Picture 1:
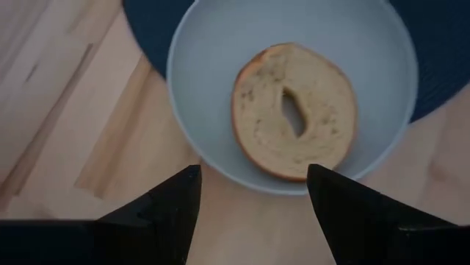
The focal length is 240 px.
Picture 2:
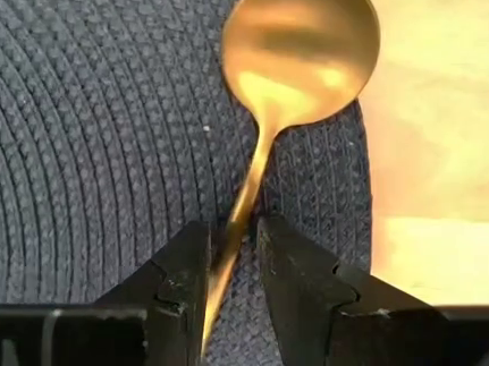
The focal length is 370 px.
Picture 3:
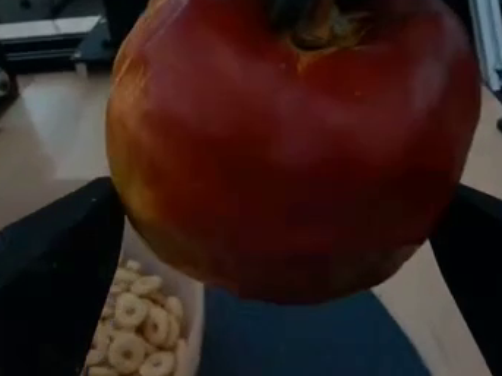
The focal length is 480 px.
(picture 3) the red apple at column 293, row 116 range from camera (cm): 7
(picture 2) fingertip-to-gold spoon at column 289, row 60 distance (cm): 5
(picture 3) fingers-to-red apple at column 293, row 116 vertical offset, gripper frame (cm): up by 3
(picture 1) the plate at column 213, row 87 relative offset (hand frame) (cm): left by 3, up by 2, forward by 12
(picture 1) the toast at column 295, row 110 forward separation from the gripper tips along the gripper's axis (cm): 9
